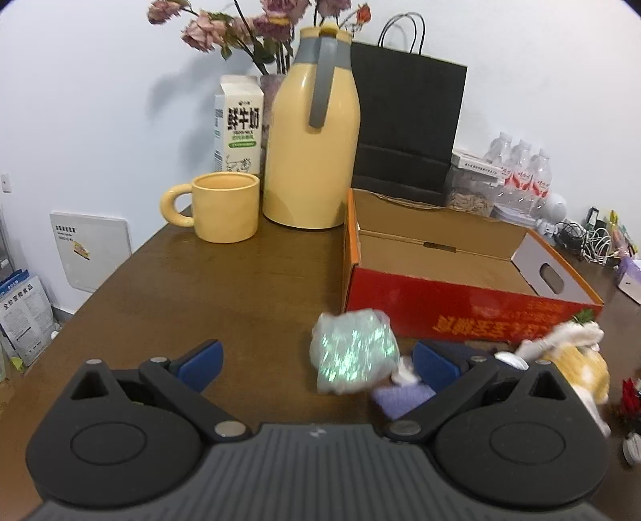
If this picture were projected onto a translucent screen, which side would the box at [521, 284] be on for someone watching from behind it: left or right?
Left.

Drag the box at [521, 284] horizontally toward the nearest side edge of the frame. Which of its sides is at the back, right or left?
Left.

